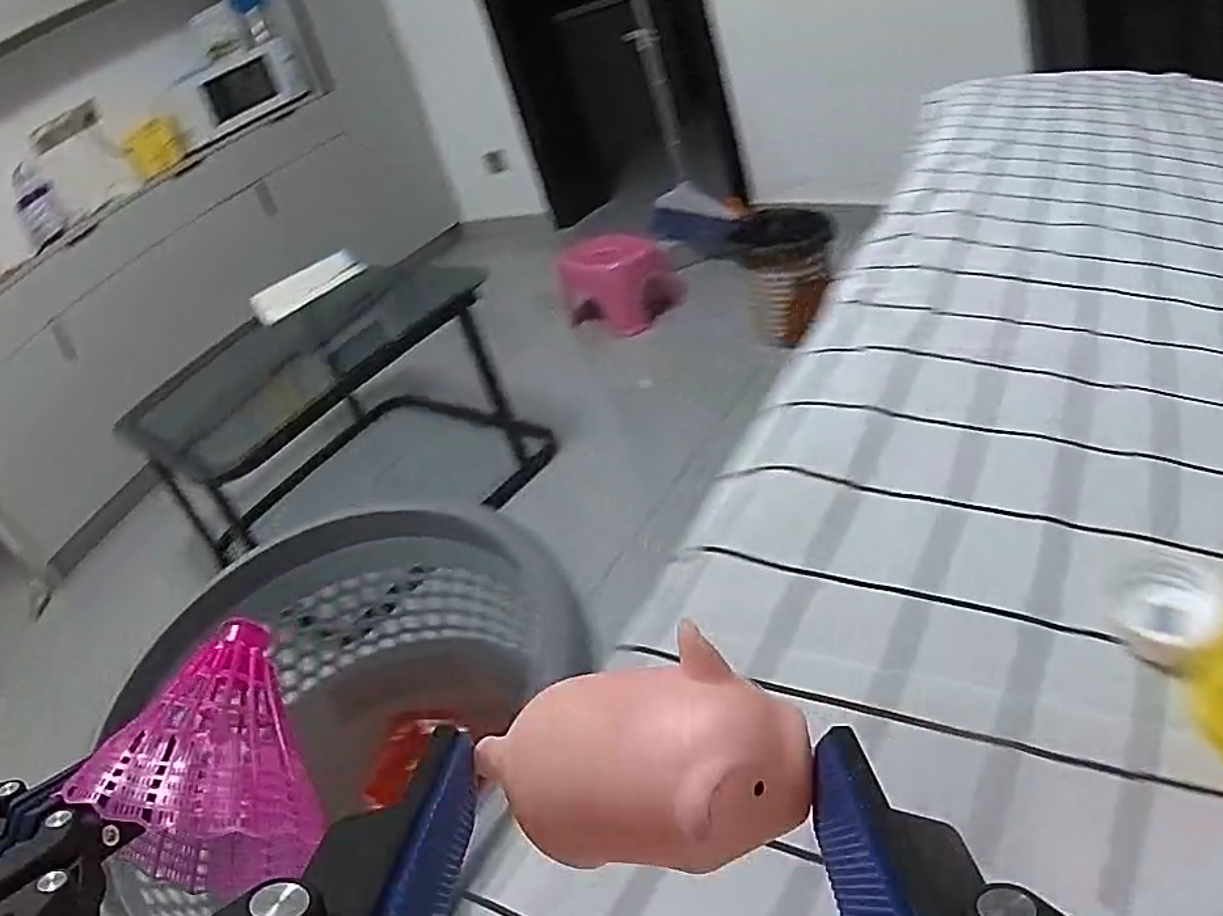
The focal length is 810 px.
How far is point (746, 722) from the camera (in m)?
0.111
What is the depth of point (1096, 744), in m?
0.190
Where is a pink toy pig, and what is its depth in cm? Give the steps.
Pixel: (677, 768)
Edges: (526, 834), (778, 700)
Span in the image = √((778 − 526)² + (834 − 700)²) = 285 px
Real span ≈ 4.1 cm
Distance from the camera = focal length × real span ÷ span in the image = 810 × 4.1 ÷ 285 = 11.7 cm
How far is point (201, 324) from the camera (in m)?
2.161
